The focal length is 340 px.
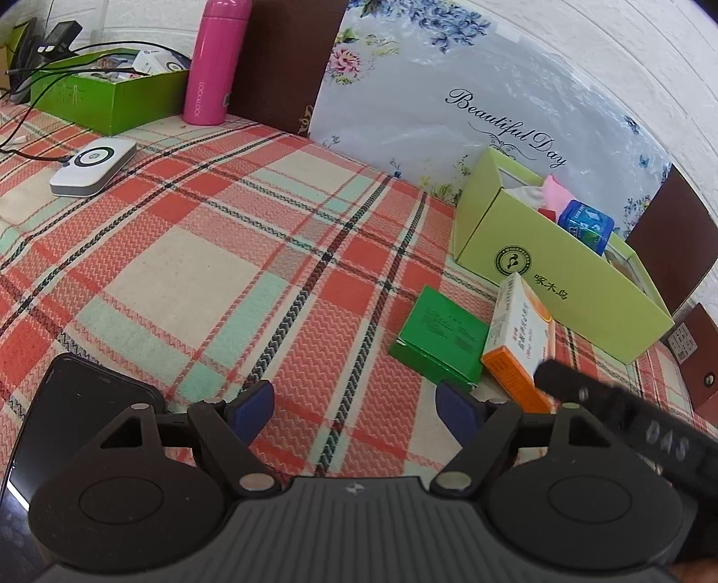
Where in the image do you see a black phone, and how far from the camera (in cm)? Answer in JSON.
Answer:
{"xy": [76, 404], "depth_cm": 11.1}

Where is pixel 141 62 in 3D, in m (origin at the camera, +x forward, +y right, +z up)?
(0.317, -0.313, 0.356)

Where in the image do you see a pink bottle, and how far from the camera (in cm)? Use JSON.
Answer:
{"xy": [216, 63], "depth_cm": 31.6}

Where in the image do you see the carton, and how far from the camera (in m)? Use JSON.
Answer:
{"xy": [561, 287], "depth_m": 0.282}

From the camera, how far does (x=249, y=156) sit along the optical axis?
0.323 m

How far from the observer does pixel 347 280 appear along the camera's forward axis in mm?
243

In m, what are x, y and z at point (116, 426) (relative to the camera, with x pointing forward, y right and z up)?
(0.072, -0.067, -0.035)

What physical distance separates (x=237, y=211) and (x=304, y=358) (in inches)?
5.54

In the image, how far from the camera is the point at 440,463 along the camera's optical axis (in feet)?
0.552

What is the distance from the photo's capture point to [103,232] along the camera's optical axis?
0.619ft

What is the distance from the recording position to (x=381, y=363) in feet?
0.669

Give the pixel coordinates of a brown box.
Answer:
(700, 354)

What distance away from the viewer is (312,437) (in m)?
0.158

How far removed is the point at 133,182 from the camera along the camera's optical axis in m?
0.233

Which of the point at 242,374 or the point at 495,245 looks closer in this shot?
the point at 242,374

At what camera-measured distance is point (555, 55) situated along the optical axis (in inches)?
10.49

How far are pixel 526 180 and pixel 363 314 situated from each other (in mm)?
302

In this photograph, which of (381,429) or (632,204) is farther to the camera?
(632,204)

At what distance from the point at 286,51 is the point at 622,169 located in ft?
1.565

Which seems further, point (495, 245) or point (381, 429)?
point (495, 245)

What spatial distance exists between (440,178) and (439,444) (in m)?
0.347

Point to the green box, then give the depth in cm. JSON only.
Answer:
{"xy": [442, 339], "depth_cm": 20.8}
